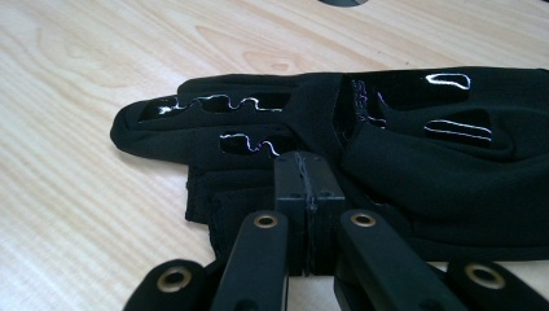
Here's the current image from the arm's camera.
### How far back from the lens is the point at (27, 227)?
roughly 0.109 meters

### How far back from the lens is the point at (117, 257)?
roughly 0.105 meters

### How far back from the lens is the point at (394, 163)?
roughly 0.097 meters

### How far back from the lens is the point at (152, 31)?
roughly 0.174 meters

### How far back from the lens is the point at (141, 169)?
roughly 0.121 meters

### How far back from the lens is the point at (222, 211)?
roughly 0.091 meters

